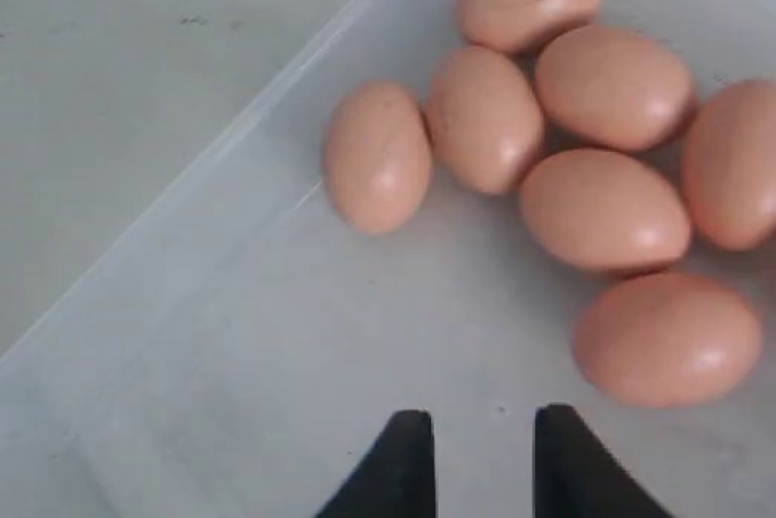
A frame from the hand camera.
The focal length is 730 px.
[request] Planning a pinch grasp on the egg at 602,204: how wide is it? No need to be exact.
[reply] Maybe 5 centimetres.
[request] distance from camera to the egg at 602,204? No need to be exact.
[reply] Looks like 23 centimetres.
